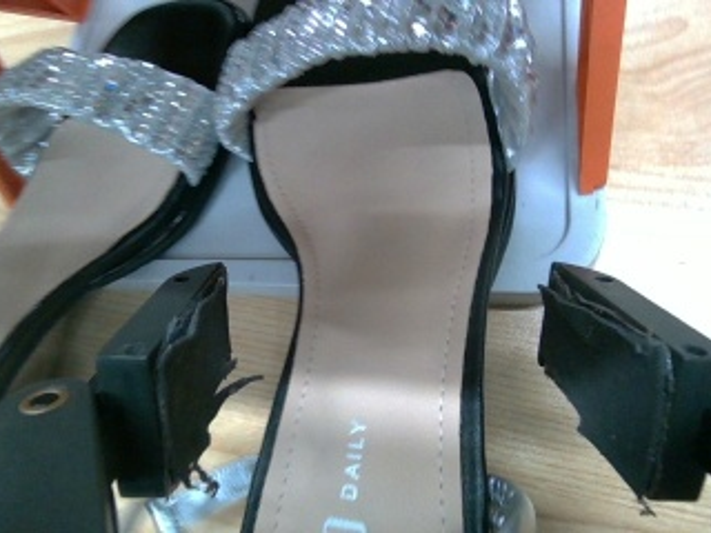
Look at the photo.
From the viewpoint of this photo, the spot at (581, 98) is 5.0 in away.
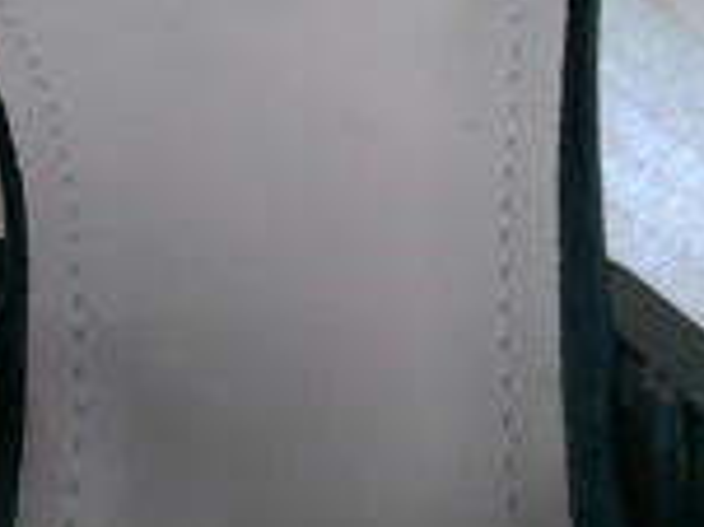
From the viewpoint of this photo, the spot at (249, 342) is 3.1 in away.
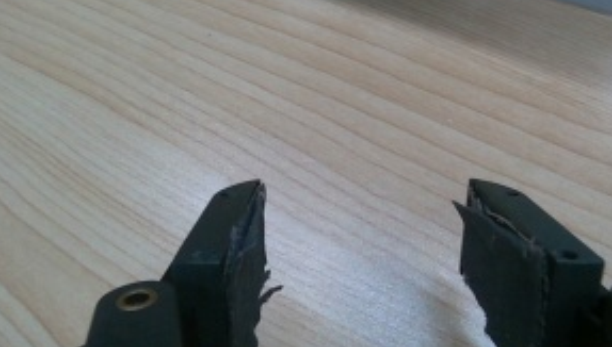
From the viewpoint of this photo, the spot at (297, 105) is 6.6 in away.
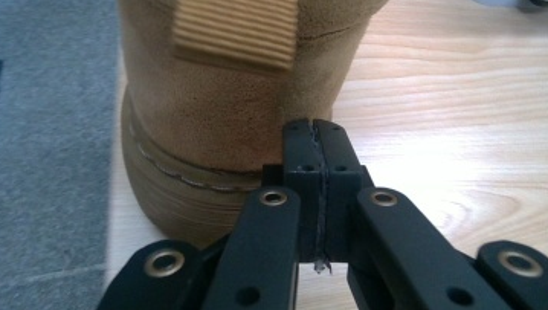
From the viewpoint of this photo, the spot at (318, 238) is 3.4 in away.
